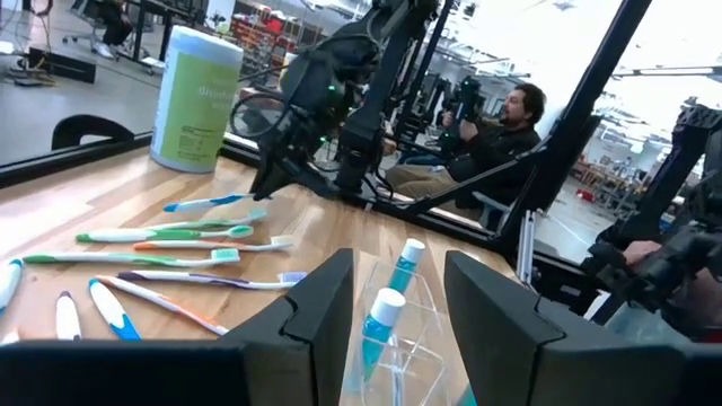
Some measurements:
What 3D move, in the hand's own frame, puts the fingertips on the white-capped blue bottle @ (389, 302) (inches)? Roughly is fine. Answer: right: 1 inch, down: 6 inches, forward: 8 inches
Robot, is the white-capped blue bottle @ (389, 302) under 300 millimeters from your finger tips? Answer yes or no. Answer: yes
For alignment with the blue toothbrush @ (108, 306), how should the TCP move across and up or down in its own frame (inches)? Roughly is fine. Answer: left: 11 inches, down: 6 inches
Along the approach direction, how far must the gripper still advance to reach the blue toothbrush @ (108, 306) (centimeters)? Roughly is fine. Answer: 21 centimeters
